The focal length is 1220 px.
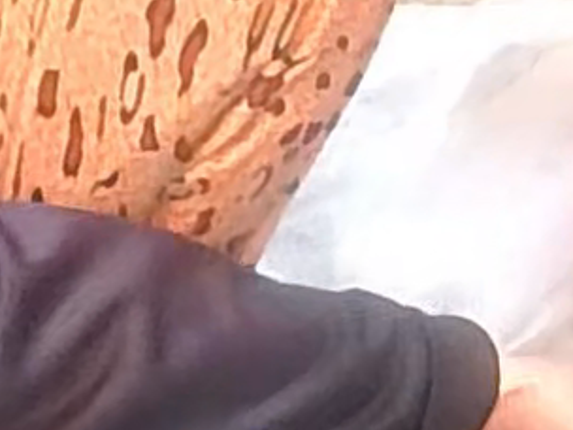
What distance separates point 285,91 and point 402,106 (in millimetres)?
296

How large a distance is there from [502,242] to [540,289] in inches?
1.31

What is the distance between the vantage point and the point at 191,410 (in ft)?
1.211

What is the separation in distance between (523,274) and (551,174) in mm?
68

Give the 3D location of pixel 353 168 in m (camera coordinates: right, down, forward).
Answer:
(0.036, -0.025, 0.656)

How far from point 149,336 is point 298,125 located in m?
0.089

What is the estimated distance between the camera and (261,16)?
1.199ft

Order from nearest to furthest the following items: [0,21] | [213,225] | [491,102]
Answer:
[0,21]
[213,225]
[491,102]

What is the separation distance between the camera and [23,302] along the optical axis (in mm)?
338

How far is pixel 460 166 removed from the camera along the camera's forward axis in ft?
2.186

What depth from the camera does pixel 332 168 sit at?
654mm

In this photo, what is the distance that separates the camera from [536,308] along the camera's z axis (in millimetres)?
621

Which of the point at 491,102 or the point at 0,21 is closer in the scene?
the point at 0,21

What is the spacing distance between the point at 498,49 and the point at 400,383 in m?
0.344

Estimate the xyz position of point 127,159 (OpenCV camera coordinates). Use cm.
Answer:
(-4.7, -1.7, 37.9)

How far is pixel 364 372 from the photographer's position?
1.311 ft

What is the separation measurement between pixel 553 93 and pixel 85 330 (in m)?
0.413

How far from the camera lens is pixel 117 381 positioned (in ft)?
1.158

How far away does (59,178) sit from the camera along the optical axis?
1.244 ft

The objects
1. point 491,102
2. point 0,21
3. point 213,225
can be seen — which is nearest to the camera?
point 0,21

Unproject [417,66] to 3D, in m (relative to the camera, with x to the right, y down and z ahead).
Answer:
(0.074, -0.084, 0.693)
